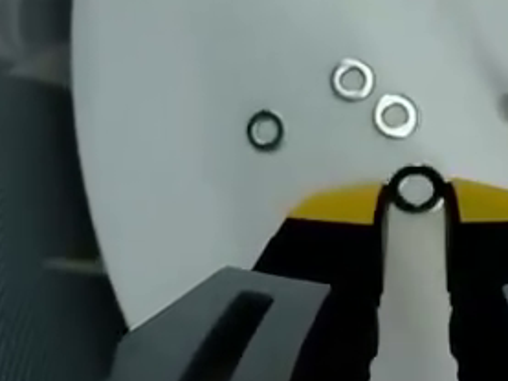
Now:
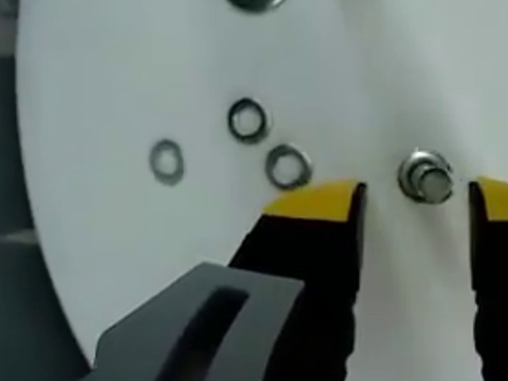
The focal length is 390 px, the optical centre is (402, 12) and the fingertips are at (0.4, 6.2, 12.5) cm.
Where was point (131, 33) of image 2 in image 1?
[214, 21]
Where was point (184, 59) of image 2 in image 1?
[276, 36]
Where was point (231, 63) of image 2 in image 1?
[327, 34]
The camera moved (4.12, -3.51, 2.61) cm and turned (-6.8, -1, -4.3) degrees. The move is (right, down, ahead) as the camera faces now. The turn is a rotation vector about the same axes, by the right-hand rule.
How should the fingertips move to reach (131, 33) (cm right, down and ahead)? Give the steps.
Same point in image 1: (214, 21)
Lens distortion: too large to triangulate
Estimated depth ≈ 16.1 cm
Right of the camera ≈ -13.6 cm
Down from the camera ≈ 1.1 cm
Offset = (right, down, depth) - fingertips = (-13.6, 1.1, 16.1) - (0.4, 6.2, 12.5) = (-14.0, -5.1, 3.6) cm
Between the fingers? no
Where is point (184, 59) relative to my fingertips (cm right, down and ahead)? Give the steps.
Same point in image 1: (276, 36)
Lens distortion: too large to triangulate
Estimated depth ≈ 15.6 cm
Right of the camera ≈ -9.9 cm
Down from the camera ≈ 2.1 cm
Offset = (right, down, depth) - fingertips = (-9.9, 2.1, 15.6) - (0.4, 6.2, 12.5) = (-10.3, -4.1, 3.1) cm
Between the fingers? no
